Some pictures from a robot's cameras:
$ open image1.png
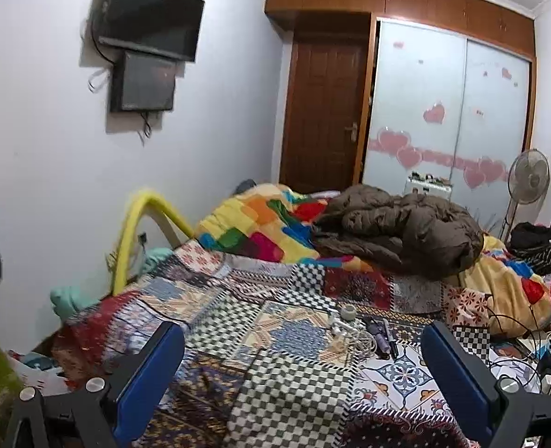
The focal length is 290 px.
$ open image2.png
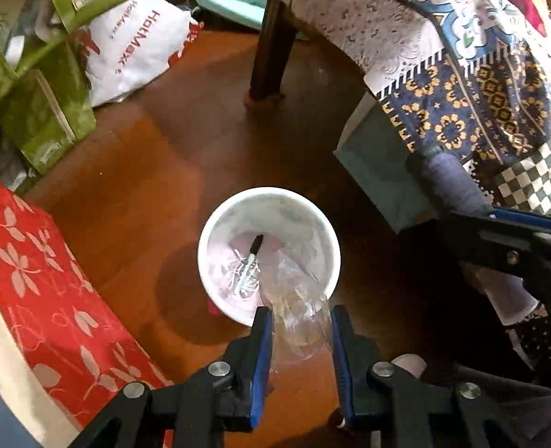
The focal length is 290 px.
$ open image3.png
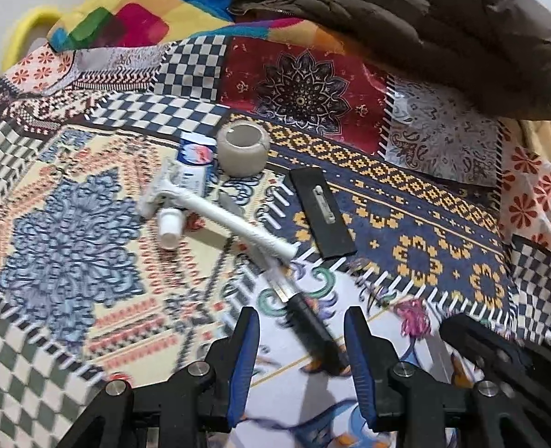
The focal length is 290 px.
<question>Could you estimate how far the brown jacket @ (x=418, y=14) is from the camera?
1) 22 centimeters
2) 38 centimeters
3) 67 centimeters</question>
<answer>1</answer>
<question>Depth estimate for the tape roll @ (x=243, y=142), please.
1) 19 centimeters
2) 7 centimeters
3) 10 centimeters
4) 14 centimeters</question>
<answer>1</answer>
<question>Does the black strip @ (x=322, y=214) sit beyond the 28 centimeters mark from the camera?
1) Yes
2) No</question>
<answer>2</answer>
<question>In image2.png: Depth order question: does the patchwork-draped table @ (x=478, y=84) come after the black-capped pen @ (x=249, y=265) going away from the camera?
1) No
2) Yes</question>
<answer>1</answer>
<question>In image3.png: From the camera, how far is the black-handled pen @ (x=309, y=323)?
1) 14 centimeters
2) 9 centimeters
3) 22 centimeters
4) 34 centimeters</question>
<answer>1</answer>
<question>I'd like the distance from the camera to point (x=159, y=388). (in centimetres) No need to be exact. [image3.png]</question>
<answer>7 centimeters</answer>
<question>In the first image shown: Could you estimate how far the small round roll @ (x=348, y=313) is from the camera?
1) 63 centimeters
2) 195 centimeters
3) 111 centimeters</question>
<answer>1</answer>
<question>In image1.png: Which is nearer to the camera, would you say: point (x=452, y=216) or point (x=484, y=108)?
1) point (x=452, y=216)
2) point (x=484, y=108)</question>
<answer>1</answer>
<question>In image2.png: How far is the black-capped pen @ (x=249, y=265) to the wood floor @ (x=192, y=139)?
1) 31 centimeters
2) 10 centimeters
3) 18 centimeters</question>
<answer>1</answer>
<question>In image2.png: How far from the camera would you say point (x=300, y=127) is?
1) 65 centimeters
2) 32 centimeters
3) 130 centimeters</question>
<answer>1</answer>
